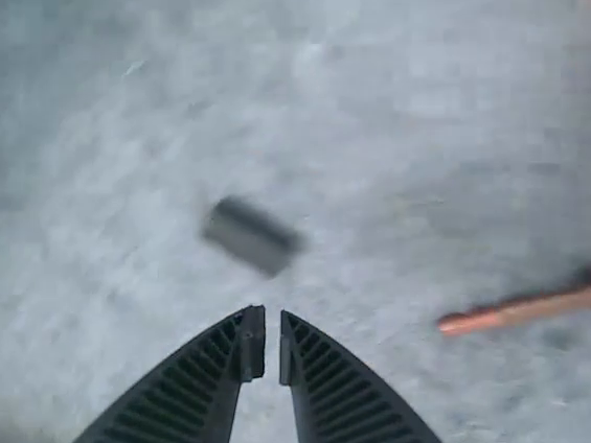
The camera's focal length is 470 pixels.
[request] What is the depth value of the copper bolt? No need to be exact. Say it as you would aloud.
[reply] two hundred five millimetres
[request] open gripper how much for the dark sleeve? No need to be exact. Say it as you would aloud.
[reply] twenty-four millimetres
[request] How far away does the dark sleeve sit from the point where this was shot? No need to be exact. Say it as you would aloud.
[reply] one hundred ninety-one millimetres
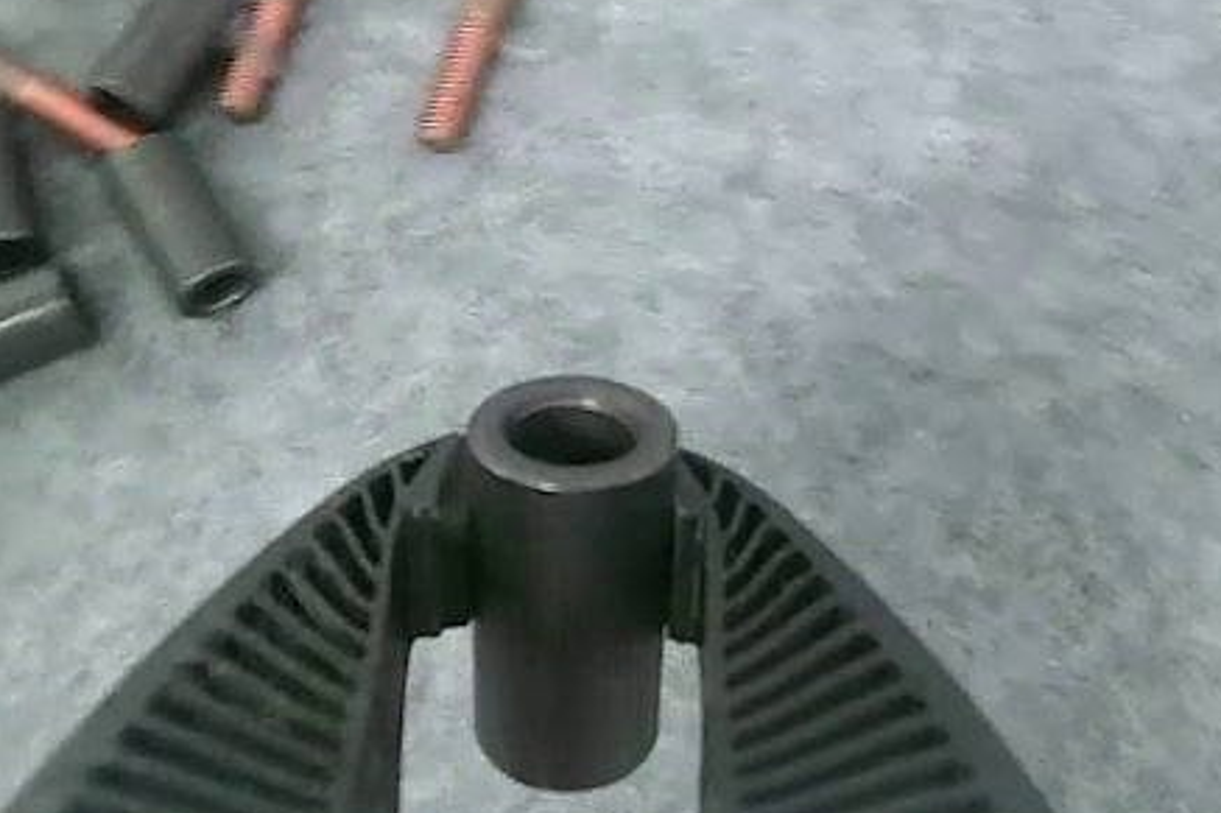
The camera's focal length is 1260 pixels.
[request] What is the depth value of the dark sleeve? No need to be exact. Say it as you would aloud.
[reply] one hundred twenty millimetres
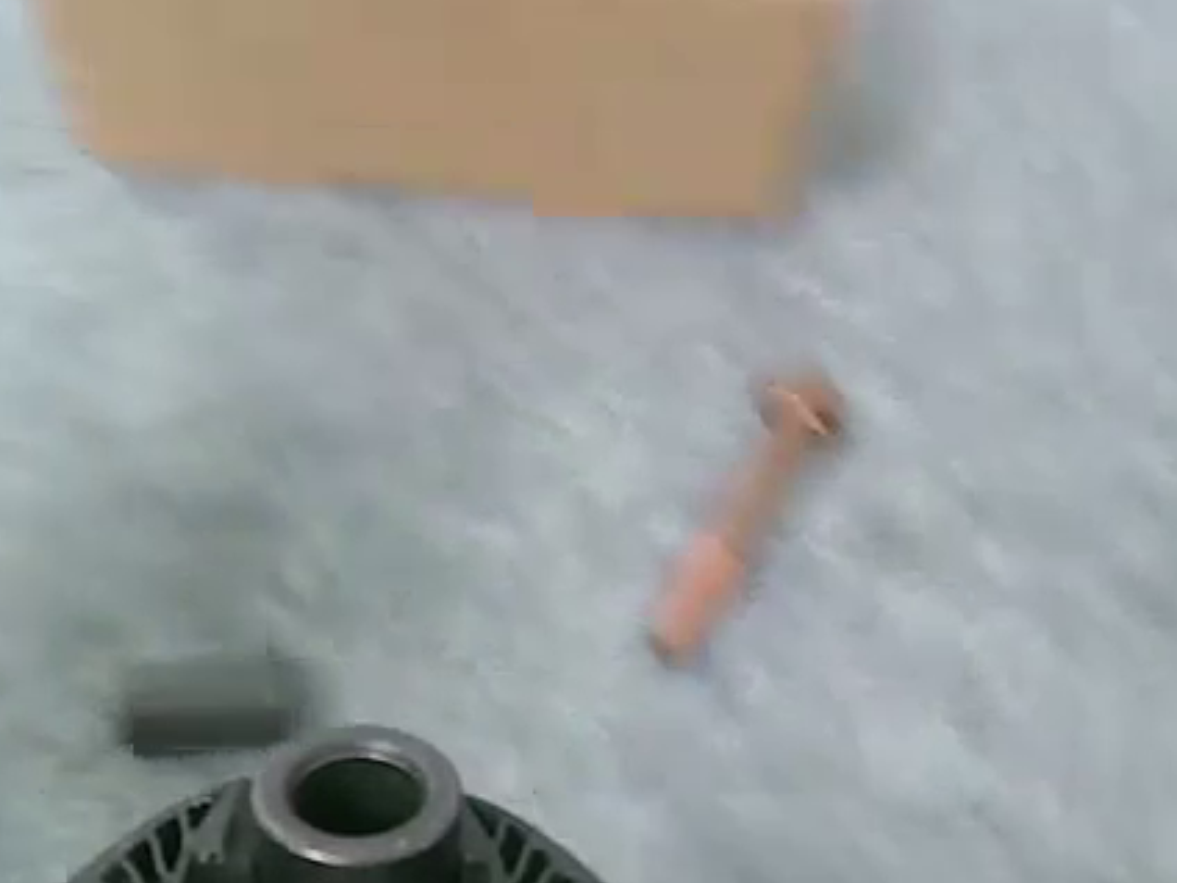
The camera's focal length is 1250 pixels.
[request] What is the depth value of the loose sleeve? No need to be exact. Say it as you would aloud.
[reply] two hundred forty-seven millimetres
